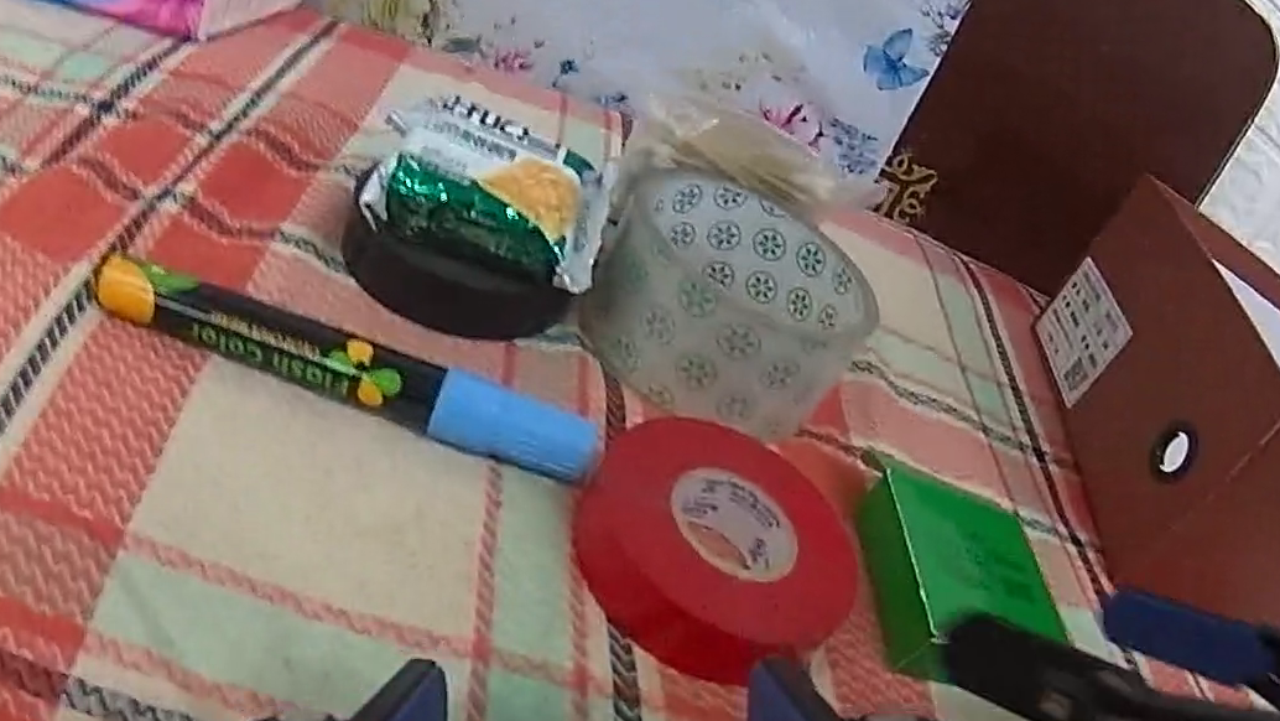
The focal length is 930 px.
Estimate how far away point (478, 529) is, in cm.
21.7
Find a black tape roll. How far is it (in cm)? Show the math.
Location: (445, 295)
Edge pixels: (341, 243), (544, 329)
Size in the image = √((544 - 341)² + (329 - 243)²) = 220 px
Actual size ≈ 6.7 cm
Distance from the camera = focal length · actual size / size in the image = 930 · 6.7 / 220 = 28.3 cm
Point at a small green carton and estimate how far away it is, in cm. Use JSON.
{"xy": [940, 551], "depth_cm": 25.1}
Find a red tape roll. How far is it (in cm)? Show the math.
Location: (706, 546)
Edge pixels: (600, 465), (822, 639)
Size in the image = √((822 - 600)² + (639 - 465)²) = 282 px
Actual size ≈ 6.8 cm
Distance from the camera = focal length · actual size / size in the image = 930 · 6.8 / 282 = 22.4 cm
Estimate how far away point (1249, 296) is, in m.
0.41
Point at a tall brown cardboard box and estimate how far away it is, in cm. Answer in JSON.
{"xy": [1263, 473], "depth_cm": 26.8}
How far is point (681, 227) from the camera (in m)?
0.28
